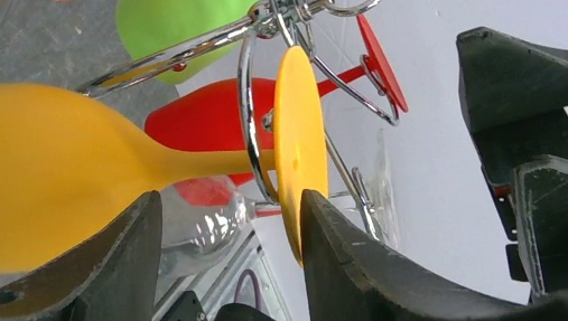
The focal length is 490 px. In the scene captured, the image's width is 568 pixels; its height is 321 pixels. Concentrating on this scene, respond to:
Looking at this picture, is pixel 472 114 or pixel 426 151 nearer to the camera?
pixel 472 114

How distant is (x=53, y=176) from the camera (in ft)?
0.53

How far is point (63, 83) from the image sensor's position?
50.3 cm

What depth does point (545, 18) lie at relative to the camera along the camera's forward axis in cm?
58.0

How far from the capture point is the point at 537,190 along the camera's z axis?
19.9 cm

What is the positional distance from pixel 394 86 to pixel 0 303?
11.47 inches

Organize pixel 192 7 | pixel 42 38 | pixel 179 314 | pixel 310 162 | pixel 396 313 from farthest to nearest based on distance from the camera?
pixel 179 314, pixel 42 38, pixel 192 7, pixel 310 162, pixel 396 313

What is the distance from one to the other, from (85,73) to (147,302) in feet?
1.58

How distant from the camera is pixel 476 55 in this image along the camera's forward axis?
0.24 m

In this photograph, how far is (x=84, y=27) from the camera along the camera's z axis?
551mm

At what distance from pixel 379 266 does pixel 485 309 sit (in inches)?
1.06

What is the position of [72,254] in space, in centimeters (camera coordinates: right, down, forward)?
(-4.2, 1.9, 9.2)

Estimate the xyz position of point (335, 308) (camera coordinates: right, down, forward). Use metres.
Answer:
(0.010, 0.029, 0.099)

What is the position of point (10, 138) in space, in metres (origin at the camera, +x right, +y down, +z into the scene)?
(-0.098, -0.008, 0.164)

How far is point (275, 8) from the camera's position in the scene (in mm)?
227

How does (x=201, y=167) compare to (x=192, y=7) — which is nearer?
(x=201, y=167)

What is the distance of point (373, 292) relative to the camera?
0.08m

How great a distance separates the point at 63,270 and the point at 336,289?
0.169ft

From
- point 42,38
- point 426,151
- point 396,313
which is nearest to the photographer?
point 396,313

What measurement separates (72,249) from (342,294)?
54mm

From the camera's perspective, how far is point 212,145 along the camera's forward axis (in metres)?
0.33

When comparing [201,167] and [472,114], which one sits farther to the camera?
[472,114]

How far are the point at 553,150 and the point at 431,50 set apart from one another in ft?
1.26
